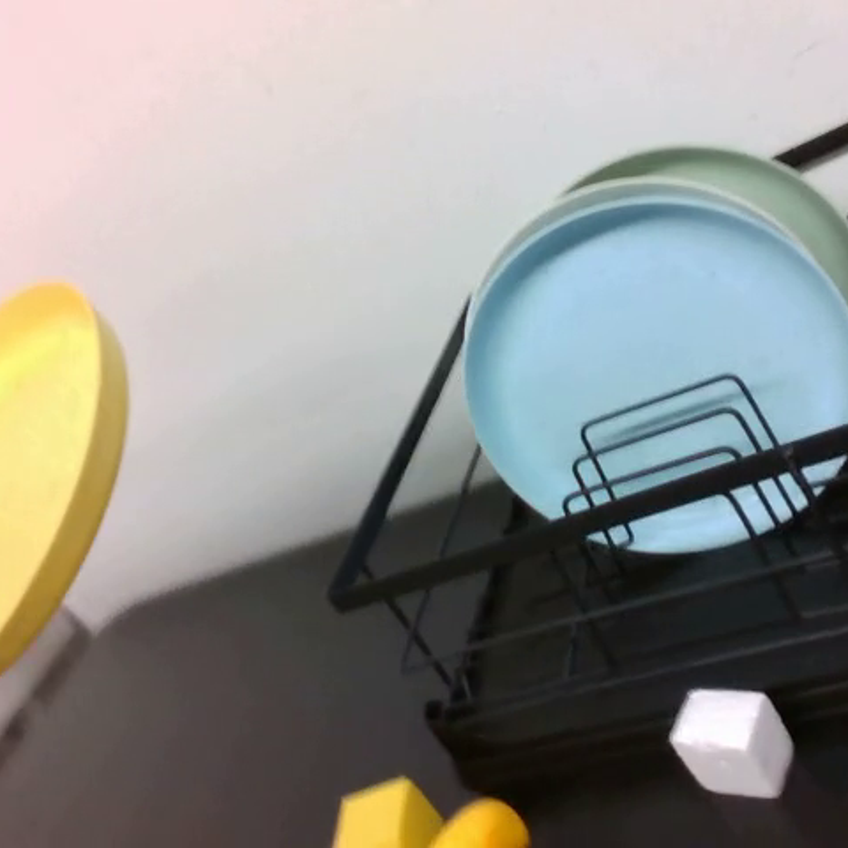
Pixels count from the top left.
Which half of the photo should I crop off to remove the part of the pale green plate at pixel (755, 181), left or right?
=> right
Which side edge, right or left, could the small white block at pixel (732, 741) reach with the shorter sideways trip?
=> right
